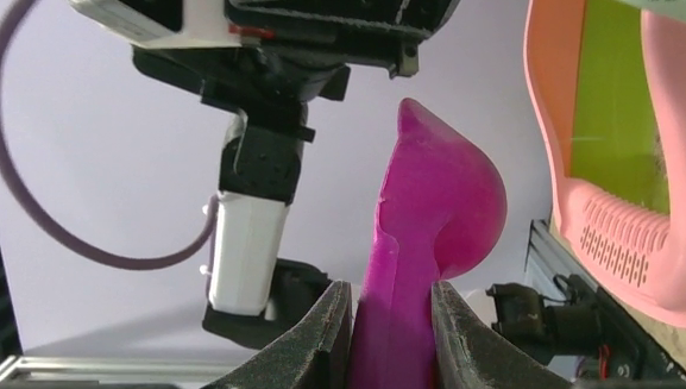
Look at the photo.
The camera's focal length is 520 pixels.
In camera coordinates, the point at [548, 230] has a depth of 818 millimetres.
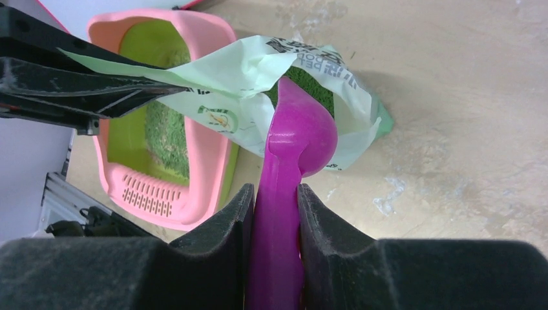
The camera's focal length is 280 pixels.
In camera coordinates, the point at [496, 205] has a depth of 369 millimetres.
